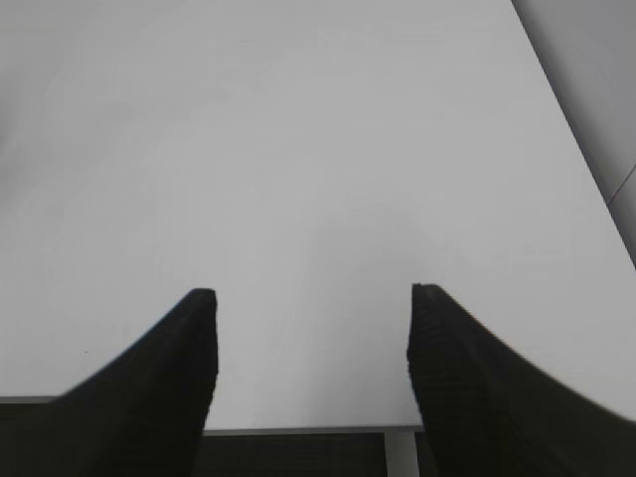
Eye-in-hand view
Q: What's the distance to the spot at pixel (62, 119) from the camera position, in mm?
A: About 508 mm.
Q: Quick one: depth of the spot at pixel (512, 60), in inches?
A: About 22.8 in.
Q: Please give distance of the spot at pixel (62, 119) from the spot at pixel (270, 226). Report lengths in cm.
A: About 25.9 cm.
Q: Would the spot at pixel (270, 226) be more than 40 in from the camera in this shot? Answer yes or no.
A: No.
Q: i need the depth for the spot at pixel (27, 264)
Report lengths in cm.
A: About 40.6 cm.
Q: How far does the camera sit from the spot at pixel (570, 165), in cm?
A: About 48.2 cm.
